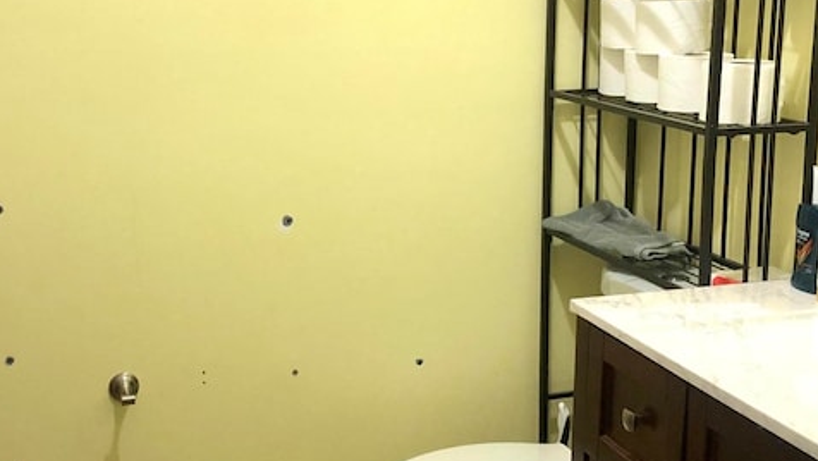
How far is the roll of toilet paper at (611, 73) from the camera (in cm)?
237.9
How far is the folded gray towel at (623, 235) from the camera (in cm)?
232.4
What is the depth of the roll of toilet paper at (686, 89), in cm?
204.7
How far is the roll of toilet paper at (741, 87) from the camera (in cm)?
198.5
